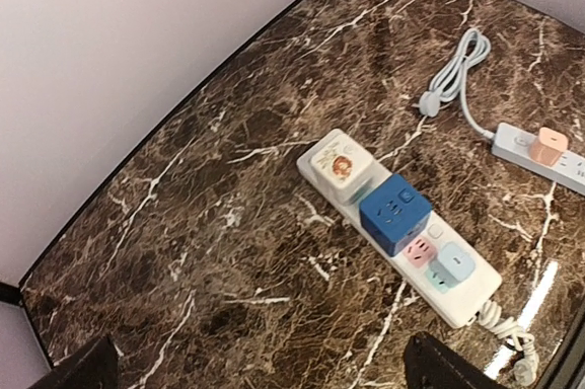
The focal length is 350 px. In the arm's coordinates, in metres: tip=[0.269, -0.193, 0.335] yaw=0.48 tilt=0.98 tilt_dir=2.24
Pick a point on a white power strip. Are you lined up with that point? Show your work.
White power strip: at (458, 303)
Going straight down, the gripper lands at: (339, 357)
Gap right in the image ≈ 0.141 m
Gap up in the image ≈ 0.041 m
Image right, in the arm's axes = (cos(yaw), sin(yaw)) = (cos(0.48), sin(0.48)) = (0.887, 0.462)
Image up, in the arm's axes = (-sin(yaw), cos(yaw)) = (-0.462, 0.887)
Move = gap right * image right + gap up * image up = 0.141 * (0.887, 0.462) + 0.041 * (-0.462, 0.887) = (0.106, 0.102) m
New position = tip + move = (0.269, -0.193) + (0.106, 0.102) = (0.375, -0.091) m
Distance to move = sqrt(0.106^2 + 0.102^2) = 0.147 m
Lined up (within 0.02 m)? 0.147 >= 0.02, so no
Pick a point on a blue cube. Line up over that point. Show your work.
Blue cube: at (394, 212)
Going straight down, the gripper lands at: (339, 357)
Gap right in the image ≈ 0.076 m
Gap up in the image ≈ 0.137 m
Image right, in the arm's axes = (cos(yaw), sin(yaw)) = (cos(0.48), sin(0.48)) = (0.887, 0.462)
Image up, in the arm's axes = (-sin(yaw), cos(yaw)) = (-0.462, 0.887)
Move = gap right * image right + gap up * image up = 0.076 * (0.887, 0.462) + 0.137 * (-0.462, 0.887) = (0.004, 0.157) m
New position = tip + move = (0.269, -0.193) + (0.004, 0.157) = (0.273, -0.036) m
Distance to move = sqrt(0.004^2 + 0.157^2) = 0.157 m
Lined up to begin with (within 0.02 m)? 0.157 >= 0.02, so no
